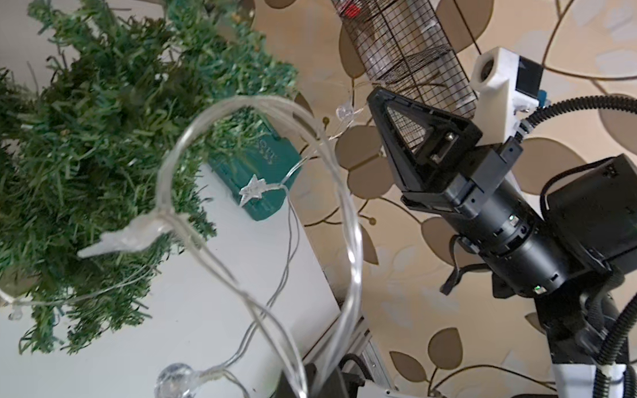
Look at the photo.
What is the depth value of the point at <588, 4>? about 575 mm
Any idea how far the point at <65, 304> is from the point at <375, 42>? about 532 mm
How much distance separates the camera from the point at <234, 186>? about 705 mm
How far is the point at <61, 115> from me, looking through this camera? about 227 mm
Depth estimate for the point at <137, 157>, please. about 257 mm
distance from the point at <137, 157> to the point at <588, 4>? about 673 mm
